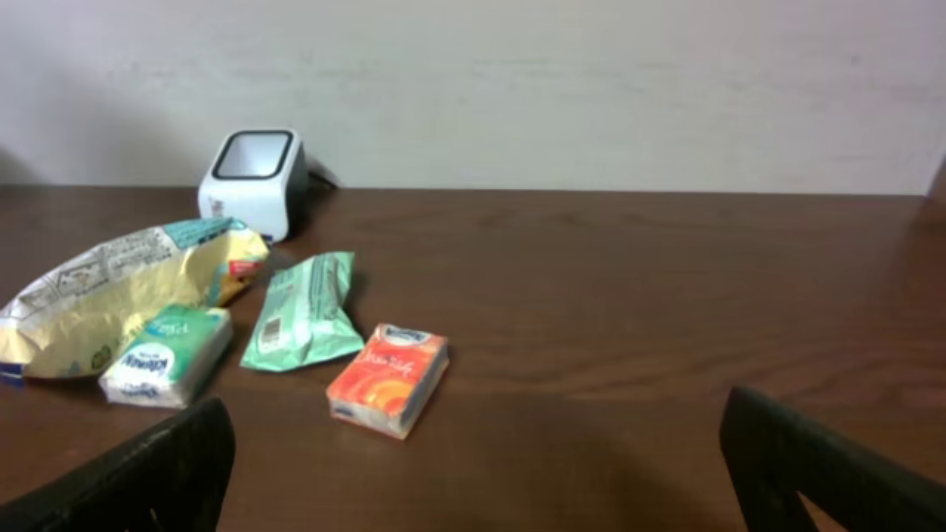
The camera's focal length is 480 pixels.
**Picture-wise, is the large crinkled snack bag @ (185, 263) up or down from the orange-red packet @ (379, 392)?**
up

**In comparison with the large crinkled snack bag @ (185, 263), is the orange-red packet @ (379, 392) positioned left or right in the photo?**
right

**Is the hand placed to the right of the mint-green packet @ (303, 333)? True or false?**
true

**Picture the gripper moving 0.08 metres forward the way it points: would its fingertips end up past the orange-red packet @ (379, 392)? True or false?**
false

